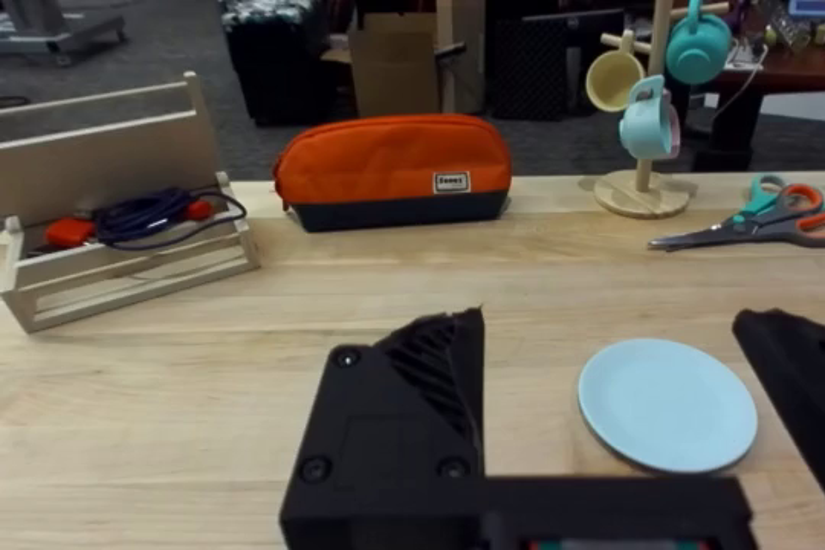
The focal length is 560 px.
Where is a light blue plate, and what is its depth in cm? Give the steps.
Position in the image: (669, 404)
Edge pixels: (586, 365), (748, 446)
Size in the image = sqrt((748 - 586)^2 + (446 - 365)^2) = 181 px
Real size: about 11.4 cm
Distance from the camera = focal length * real size / size in the image = 560 * 11.4 / 181 = 35.3 cm
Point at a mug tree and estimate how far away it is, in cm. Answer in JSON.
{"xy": [643, 179], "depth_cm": 59.5}
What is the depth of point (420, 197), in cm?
55.8
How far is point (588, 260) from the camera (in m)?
0.52
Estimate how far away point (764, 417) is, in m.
0.37
